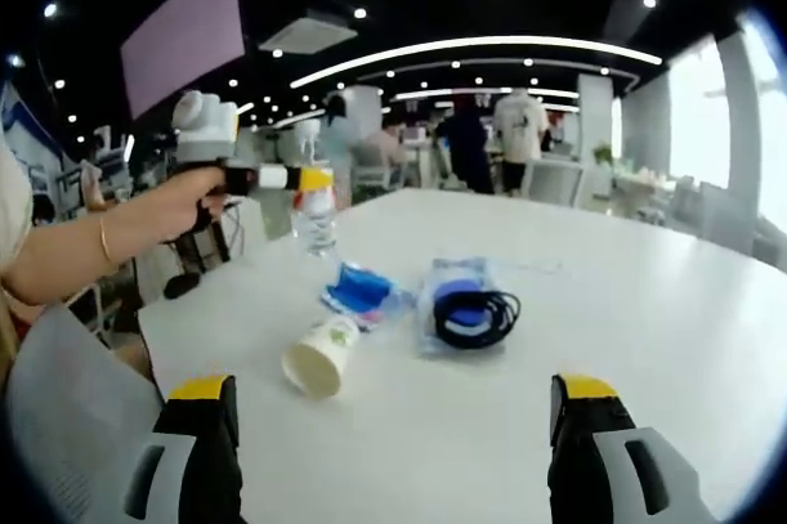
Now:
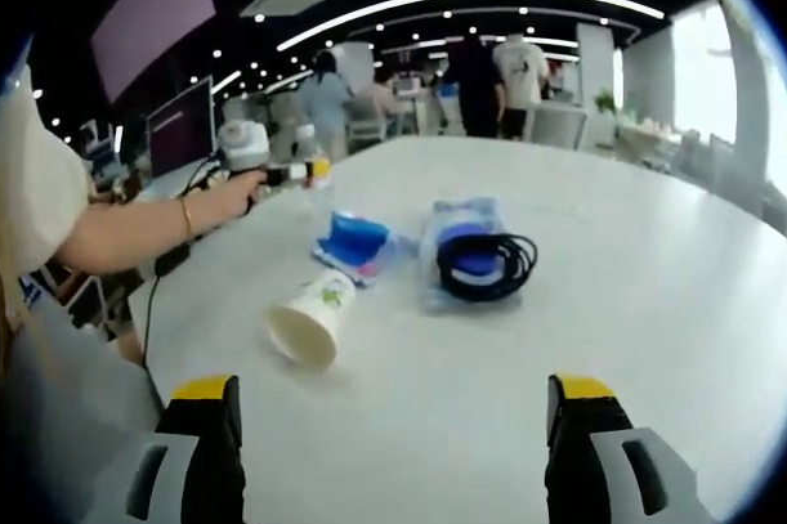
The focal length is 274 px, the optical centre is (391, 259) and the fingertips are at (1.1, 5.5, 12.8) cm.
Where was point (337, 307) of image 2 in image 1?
[343, 345]
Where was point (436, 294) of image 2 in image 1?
[431, 341]
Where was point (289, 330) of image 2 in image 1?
[298, 362]
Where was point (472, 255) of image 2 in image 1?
[464, 308]
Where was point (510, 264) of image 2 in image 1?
[497, 317]
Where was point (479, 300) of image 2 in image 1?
[469, 348]
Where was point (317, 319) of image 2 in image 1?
[325, 354]
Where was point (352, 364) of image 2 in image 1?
[355, 396]
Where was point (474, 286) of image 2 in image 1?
[464, 336]
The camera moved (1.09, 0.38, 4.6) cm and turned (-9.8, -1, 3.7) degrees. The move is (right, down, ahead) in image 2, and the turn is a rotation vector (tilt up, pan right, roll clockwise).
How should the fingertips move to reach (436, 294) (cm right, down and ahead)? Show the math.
Same point in image 1: (431, 341)
Lens distortion: small
Without the rotation = (431, 341) rotated by (9.8, 1, -3.7) degrees = (438, 289)
Parallax in y = 289 - 294 = -5 px, too small to triangulate
Depth ≈ 27.2 cm
Right of the camera = (x - centre x) × depth / focal length = (436 - 391) × 27.2 / 274 = 4.5 cm
Down from the camera = (y - centre y) × depth / focal length = (294 - 259) × 27.2 / 274 = 3.5 cm
Offset = (right, down, depth) - fingertips = (4.5, 3.5, 27.2) - (1.1, 5.5, 12.8) = (3.4, -2.0, 14.4) cm
Between the fingers? no
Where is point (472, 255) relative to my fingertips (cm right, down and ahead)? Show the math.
Same point in image 1: (464, 308)
Lens distortion: small
Without the rotation = (464, 308) rotated by (9.8, 1, -3.7) degrees = (470, 256)
Parallax in x = 470 - 472 = -2 px, too small to triangulate
Depth ≈ 32.0 cm
Right of the camera ≈ 9.7 cm
Down from the camera ≈ -0.5 cm
Offset = (right, down, depth) - fingertips = (9.7, -0.5, 32.0) - (1.1, 5.5, 12.8) = (8.6, -6.0, 19.2) cm
Between the fingers? no
